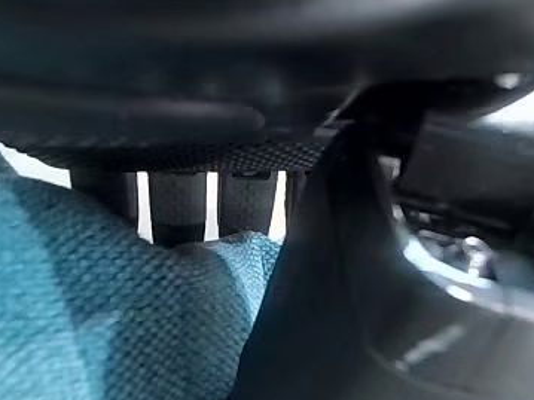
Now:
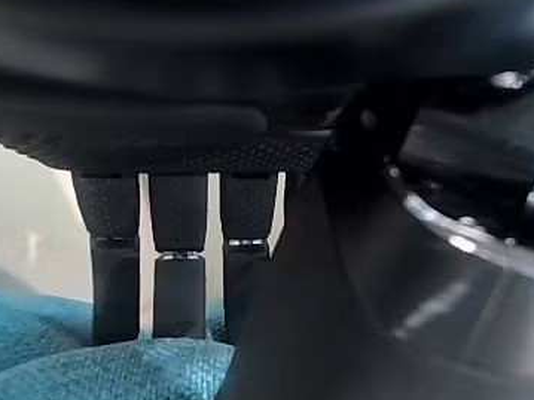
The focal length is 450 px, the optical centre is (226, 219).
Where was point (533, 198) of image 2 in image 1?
on the gripper
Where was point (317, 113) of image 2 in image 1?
on the gripper
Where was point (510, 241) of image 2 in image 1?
on the gripper
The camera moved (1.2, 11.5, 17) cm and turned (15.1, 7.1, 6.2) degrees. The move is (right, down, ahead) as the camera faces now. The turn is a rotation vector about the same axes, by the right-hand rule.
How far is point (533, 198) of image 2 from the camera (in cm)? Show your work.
Same point in image 1: it moves with the camera, so can't triangulate
Estimated depth ~ 6.3 cm
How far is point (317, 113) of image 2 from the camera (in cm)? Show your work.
Same point in image 1: it moves with the camera, so can't triangulate
Estimated depth ~ 6.5 cm
